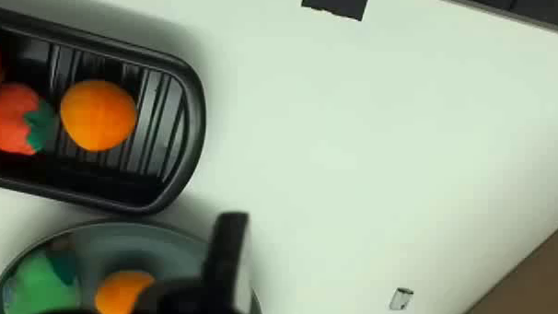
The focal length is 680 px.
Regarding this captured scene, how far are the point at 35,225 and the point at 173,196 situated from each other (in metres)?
0.142

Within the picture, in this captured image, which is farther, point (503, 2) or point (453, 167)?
point (503, 2)

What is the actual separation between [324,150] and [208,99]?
0.113 m

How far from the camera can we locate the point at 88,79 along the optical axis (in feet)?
1.790

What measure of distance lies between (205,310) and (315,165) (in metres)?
0.497

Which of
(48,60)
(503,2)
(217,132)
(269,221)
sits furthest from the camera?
(503,2)

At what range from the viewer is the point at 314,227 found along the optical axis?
646 millimetres

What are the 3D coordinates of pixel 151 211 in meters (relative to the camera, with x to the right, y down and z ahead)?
(-0.110, 0.047, 0.587)

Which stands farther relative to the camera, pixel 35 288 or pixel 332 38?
pixel 35 288

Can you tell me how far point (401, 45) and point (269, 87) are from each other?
0.115 meters

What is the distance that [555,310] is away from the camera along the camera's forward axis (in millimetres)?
600

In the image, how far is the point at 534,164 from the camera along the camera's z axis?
24.37 inches

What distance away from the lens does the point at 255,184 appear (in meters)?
0.616

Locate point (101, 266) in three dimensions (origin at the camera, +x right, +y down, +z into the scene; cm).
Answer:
(-16.6, 10.3, 64.1)

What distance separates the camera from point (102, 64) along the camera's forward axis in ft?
1.777

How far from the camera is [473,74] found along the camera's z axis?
1.871ft

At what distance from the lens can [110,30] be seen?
53.4 centimetres

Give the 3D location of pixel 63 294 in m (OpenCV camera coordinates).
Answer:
(-0.191, 0.122, 0.609)

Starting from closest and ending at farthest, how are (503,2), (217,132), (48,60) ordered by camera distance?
(48,60) → (217,132) → (503,2)

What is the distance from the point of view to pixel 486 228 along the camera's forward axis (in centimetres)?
65.4

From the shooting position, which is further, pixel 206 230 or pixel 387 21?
pixel 206 230

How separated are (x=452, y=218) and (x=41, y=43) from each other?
1.308 feet

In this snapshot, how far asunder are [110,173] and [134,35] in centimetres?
12.7
